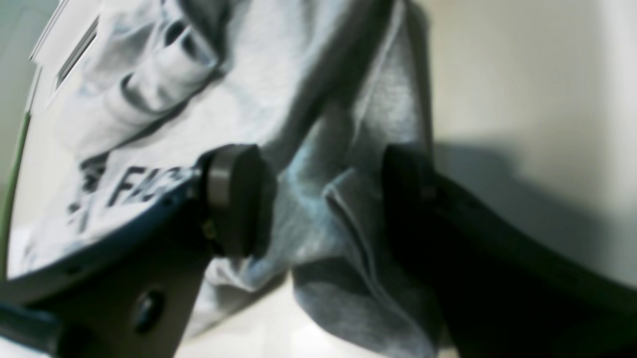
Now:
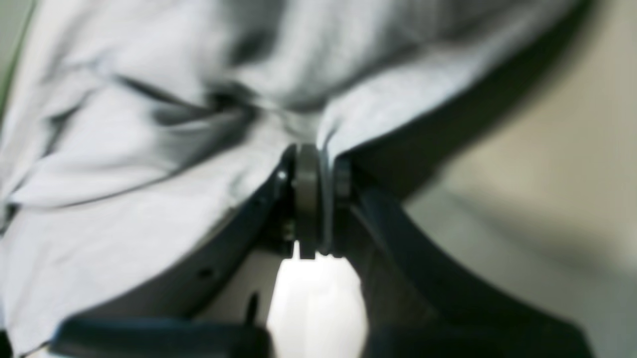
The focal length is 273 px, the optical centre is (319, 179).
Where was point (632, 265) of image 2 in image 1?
out of view
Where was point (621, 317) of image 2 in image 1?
out of view
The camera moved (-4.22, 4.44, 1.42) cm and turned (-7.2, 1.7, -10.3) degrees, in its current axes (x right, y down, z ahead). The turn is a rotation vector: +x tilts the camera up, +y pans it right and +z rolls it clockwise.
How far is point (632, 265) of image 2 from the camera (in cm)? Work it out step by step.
Same point in image 1: out of view, so can't triangulate
Depth ≈ 8.2 cm
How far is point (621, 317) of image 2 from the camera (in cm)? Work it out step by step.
Same point in image 1: out of view, so can't triangulate
Depth ≈ 8.1 cm
